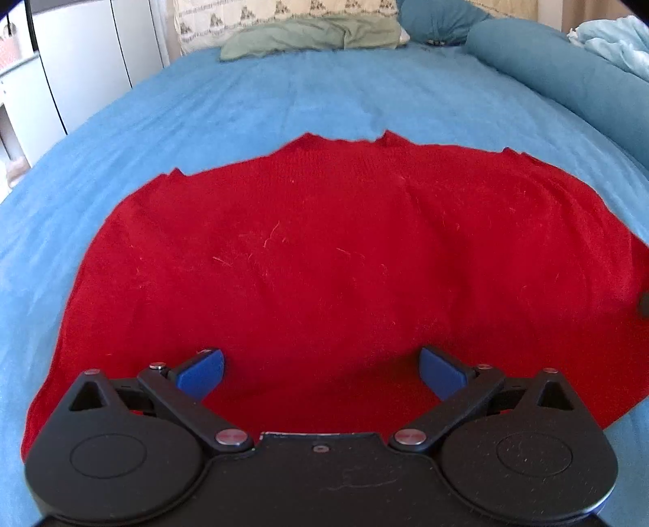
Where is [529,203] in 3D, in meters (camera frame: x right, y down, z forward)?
(0.137, -0.052, 0.160)

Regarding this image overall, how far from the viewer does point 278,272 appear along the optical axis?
0.149 m

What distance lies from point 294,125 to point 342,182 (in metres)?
0.169

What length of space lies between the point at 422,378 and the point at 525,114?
0.470m

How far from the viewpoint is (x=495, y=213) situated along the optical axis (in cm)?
15.5

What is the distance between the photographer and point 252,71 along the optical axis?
56.4 centimetres

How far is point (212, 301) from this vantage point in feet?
0.463

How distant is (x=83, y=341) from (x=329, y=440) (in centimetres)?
16.2

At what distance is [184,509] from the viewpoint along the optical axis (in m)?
0.037

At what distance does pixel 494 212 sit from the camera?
6.10 inches

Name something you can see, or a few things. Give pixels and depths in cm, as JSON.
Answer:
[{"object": "blue bed", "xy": [324, 93], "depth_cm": 38.2}, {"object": "red sweater", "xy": [324, 259], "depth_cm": 15.0}]

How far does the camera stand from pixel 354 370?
0.408ft

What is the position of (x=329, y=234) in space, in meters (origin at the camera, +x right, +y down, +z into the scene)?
(0.003, -0.025, 0.158)

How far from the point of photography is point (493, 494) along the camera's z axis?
0.038m

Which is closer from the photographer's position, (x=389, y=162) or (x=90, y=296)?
(x=90, y=296)

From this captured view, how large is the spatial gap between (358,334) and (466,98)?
450mm

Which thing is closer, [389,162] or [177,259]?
[177,259]

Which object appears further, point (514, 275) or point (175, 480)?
point (514, 275)
